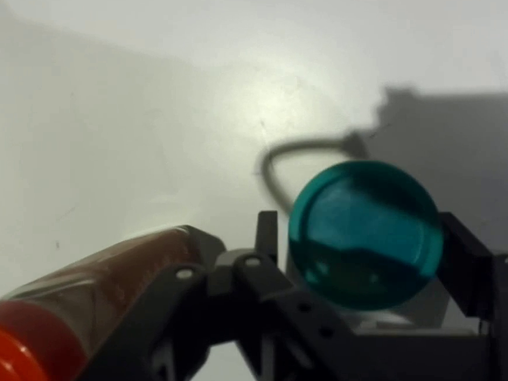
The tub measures 2.0 in across.
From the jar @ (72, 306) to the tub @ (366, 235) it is 3.8 in.
